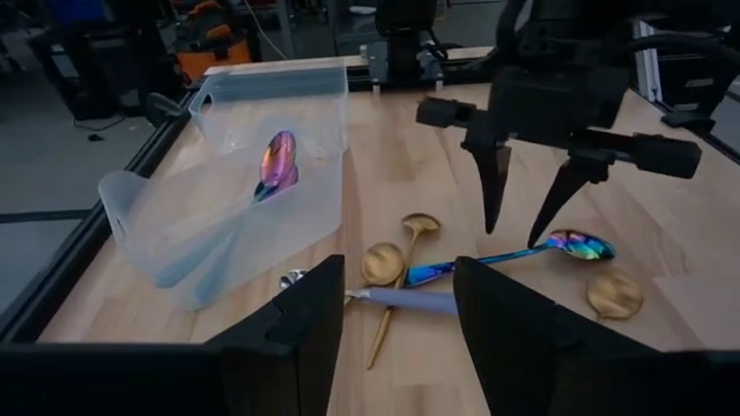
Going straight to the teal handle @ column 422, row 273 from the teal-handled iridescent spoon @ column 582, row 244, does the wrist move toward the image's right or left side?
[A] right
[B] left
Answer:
B
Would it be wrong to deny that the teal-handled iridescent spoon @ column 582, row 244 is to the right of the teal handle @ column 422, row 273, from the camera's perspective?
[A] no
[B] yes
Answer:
B
